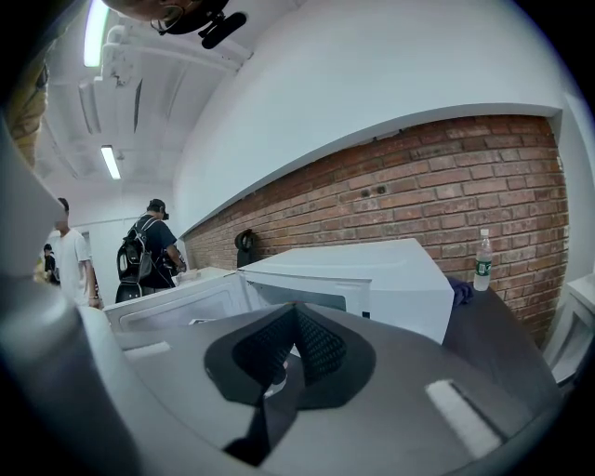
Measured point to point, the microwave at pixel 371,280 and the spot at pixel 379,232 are 49.0 cm apart.
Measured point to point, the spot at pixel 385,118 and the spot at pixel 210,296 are 78.9 cm apart.
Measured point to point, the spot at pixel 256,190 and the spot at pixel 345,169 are 69.3 cm apart.
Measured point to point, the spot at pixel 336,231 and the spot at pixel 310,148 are 42.0 cm apart.
